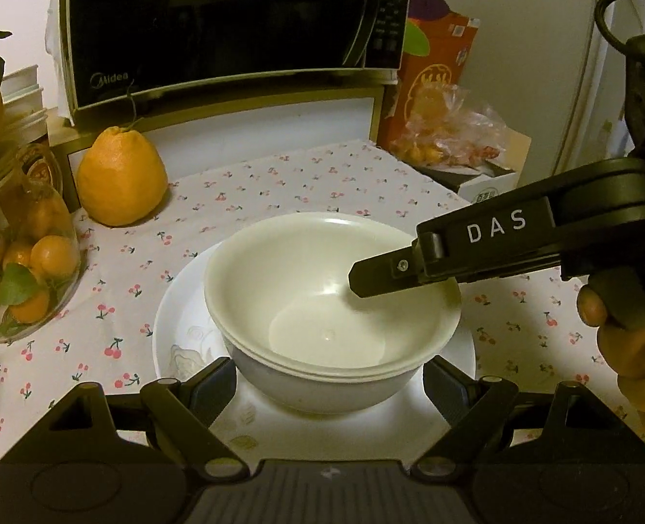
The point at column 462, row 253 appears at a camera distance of eleven centimetres.
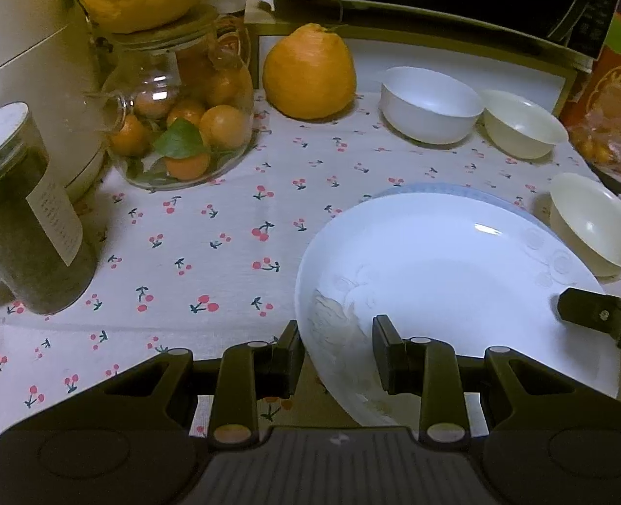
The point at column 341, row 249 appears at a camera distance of nineteen centimetres.
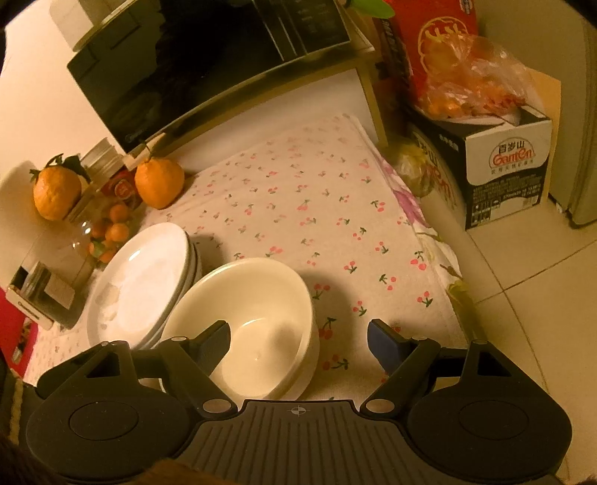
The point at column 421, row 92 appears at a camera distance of forty-nine centimetres.
